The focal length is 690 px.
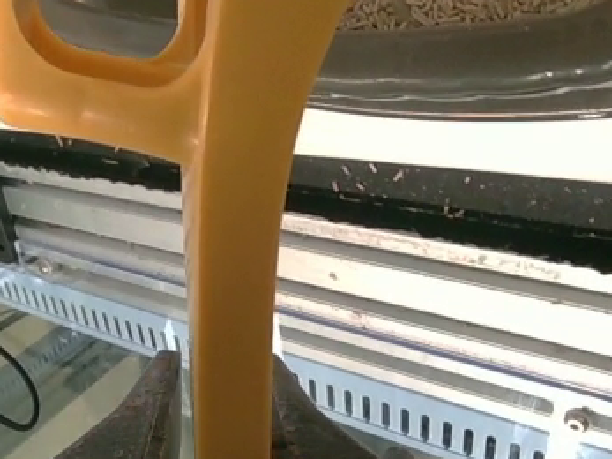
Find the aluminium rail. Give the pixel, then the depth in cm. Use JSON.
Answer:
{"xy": [505, 320], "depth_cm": 31.5}

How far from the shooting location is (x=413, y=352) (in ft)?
1.141

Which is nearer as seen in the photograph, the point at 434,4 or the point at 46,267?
the point at 434,4

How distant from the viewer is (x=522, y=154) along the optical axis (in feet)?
0.916

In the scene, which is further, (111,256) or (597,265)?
(111,256)

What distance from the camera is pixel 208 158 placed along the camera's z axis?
69 millimetres

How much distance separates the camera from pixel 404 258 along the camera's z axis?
33.0 cm

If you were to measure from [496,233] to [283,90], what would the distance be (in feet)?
0.825

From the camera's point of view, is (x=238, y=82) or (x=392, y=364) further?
(x=392, y=364)

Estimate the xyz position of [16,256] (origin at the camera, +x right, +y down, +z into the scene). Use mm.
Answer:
(-214, 20, 490)

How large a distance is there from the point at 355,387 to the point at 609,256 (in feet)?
0.496

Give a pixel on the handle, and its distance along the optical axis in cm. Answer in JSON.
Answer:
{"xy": [240, 196], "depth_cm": 7.1}

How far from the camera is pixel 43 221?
0.461 metres

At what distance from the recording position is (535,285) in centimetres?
30.2

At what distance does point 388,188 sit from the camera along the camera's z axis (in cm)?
32.0

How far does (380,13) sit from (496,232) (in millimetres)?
105

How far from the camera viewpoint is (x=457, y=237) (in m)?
0.310

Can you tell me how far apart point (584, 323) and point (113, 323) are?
1.000 ft

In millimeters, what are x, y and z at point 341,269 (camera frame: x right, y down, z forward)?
(17, 20, 348)
